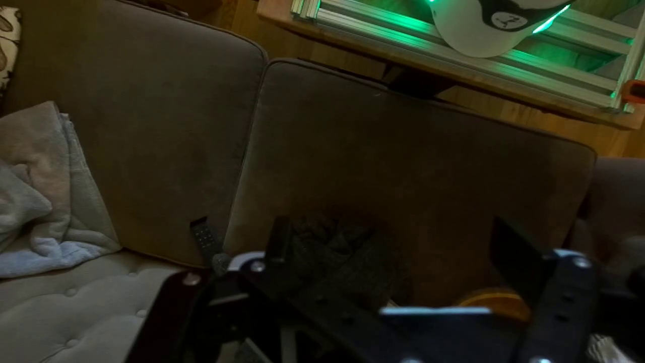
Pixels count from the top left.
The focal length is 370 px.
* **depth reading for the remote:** 35.8in
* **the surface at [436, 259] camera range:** 33.8in
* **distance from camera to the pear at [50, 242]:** Not found
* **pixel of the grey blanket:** [45, 201]
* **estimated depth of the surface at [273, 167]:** 34.6in
